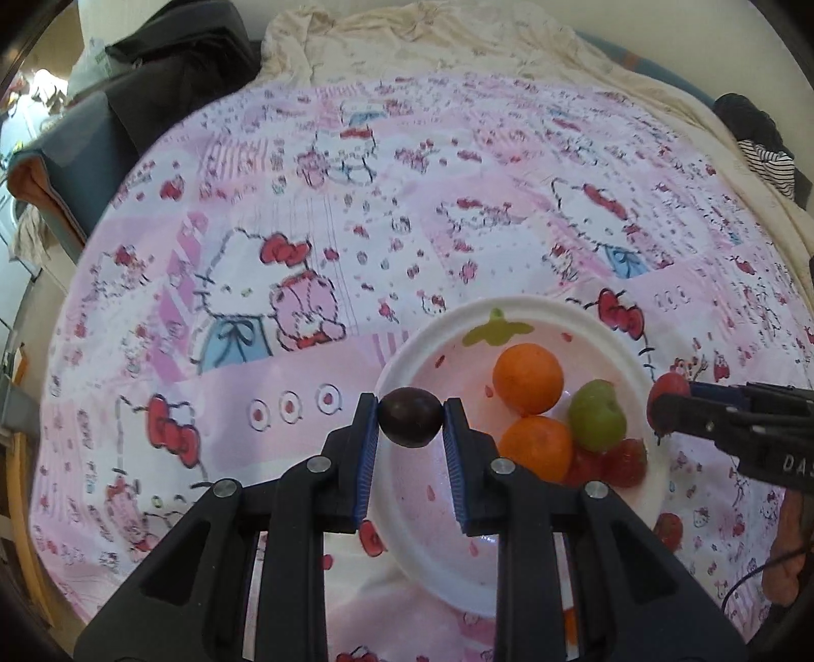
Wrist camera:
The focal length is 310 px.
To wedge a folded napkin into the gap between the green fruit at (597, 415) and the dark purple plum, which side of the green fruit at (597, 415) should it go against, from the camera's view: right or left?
left

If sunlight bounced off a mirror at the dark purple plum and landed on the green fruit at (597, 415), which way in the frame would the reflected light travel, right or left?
right

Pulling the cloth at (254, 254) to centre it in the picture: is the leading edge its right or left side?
right

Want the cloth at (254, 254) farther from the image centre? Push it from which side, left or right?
right

